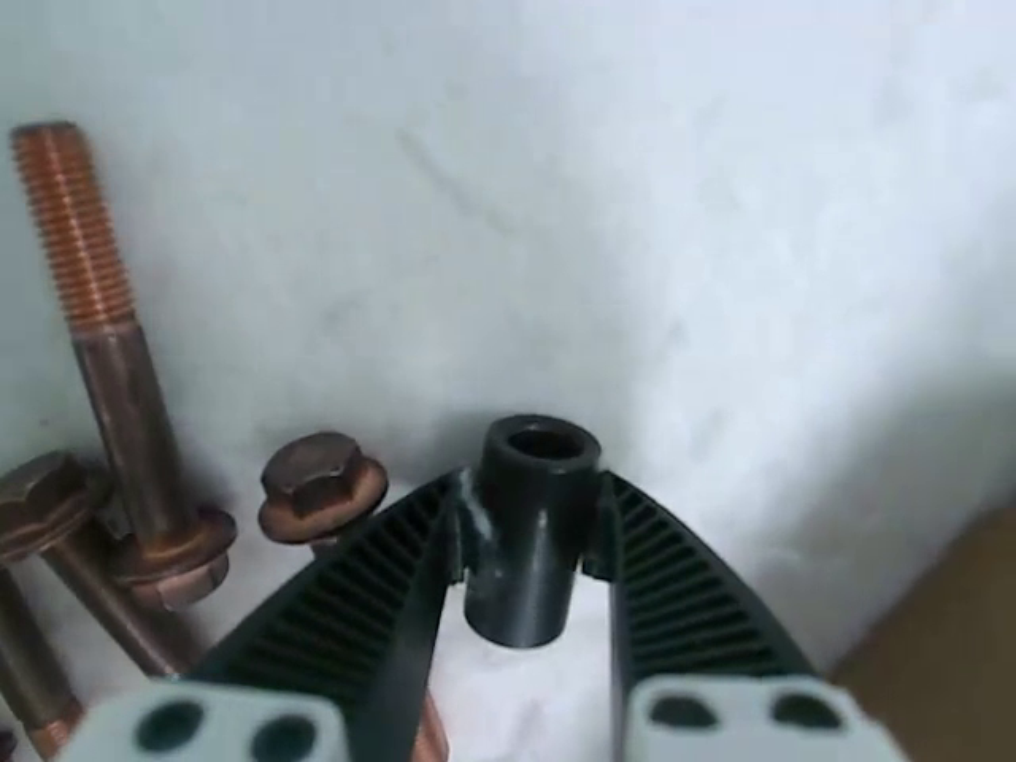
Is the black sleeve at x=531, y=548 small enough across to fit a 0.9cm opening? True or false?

False

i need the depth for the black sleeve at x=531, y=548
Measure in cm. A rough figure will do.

10cm

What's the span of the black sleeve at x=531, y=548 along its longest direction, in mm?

36mm

